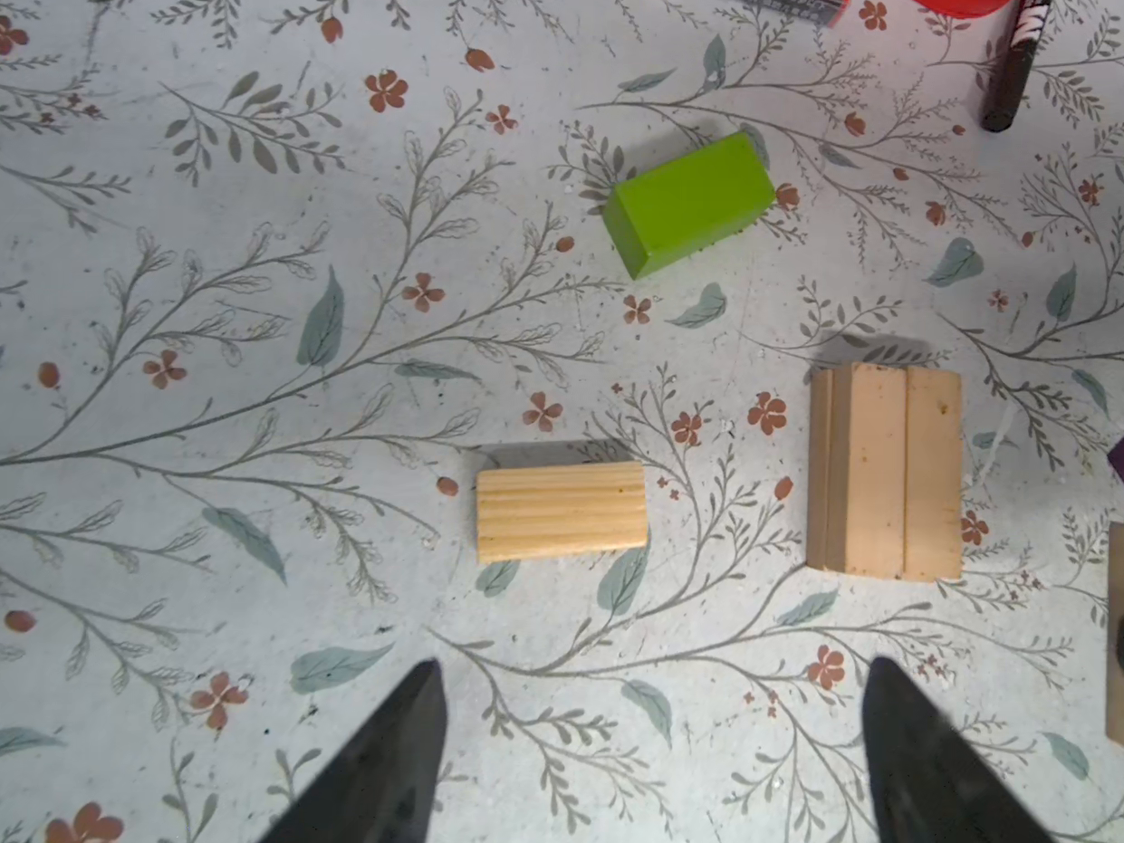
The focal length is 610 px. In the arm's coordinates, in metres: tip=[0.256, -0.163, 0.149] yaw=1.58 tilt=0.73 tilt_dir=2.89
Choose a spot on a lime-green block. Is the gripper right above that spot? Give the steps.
Lime-green block: at (689, 203)
Spot straight below the gripper: (562, 587)
Offset right in the image ~ 0.041 m
Offset up in the image ~ 0.133 m
Image right, in the arm's axes = (cos(yaw), sin(yaw)) = (cos(1.58), sin(1.58)) = (-0.009, 1.000)
Image up, in the arm's axes = (-sin(yaw), cos(yaw)) = (-1.000, -0.009)
Move = offset right * image right + offset up * image up = 0.041 * (-0.009, 1.000) + 0.133 * (-1.000, -0.009) = (-0.133, 0.040) m
New position = tip + move = (0.256, -0.163) + (-0.133, 0.040) = (0.123, -0.123) m
Distance to move = sqrt((-0.133)**2 + 0.040**2) = 0.139 m
Lined up (within 0.02 m)? 0.139 >= 0.02, so no
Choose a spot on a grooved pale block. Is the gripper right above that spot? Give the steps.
Grooved pale block: at (560, 511)
Spot straight below the gripper: (562, 587)
Offset right in the image ~ -0.003 m
Offset up in the image ~ 0.026 m
Image right, in the arm's axes = (cos(yaw), sin(yaw)) = (cos(1.58), sin(1.58)) = (-0.009, 1.000)
Image up, in the arm's axes = (-sin(yaw), cos(yaw)) = (-1.000, -0.009)
Move = offset right * image right + offset up * image up = -0.003 * (-0.009, 1.000) + 0.026 * (-1.000, -0.009) = (-0.026, -0.003) m
New position = tip + move = (0.256, -0.163) + (-0.026, -0.003) = (0.230, -0.166) m
Distance to move = sqrt((-0.026)**2 + (-0.003)**2) = 0.026 m
Lined up (within 0.02 m)? 0.026 >= 0.02, so no
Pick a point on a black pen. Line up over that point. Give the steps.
Black pen: at (1015, 58)
Spot straight below the gripper: (562, 587)
Offset right in the image ~ 0.217 m
Offset up in the image ~ 0.231 m
Image right, in the arm's axes = (cos(yaw), sin(yaw)) = (cos(1.58), sin(1.58)) = (-0.009, 1.000)
Image up, in the arm's axes = (-sin(yaw), cos(yaw)) = (-1.000, -0.009)
Move = offset right * image right + offset up * image up = 0.217 * (-0.009, 1.000) + 0.231 * (-1.000, -0.009) = (-0.233, 0.215) m
New position = tip + move = (0.256, -0.163) + (-0.233, 0.215) = (0.023, 0.052) m
Distance to move = sqrt((-0.233)**2 + 0.215**2) = 0.317 m
Already lined up (within 0.02 m)? 0.317 >= 0.02, so no
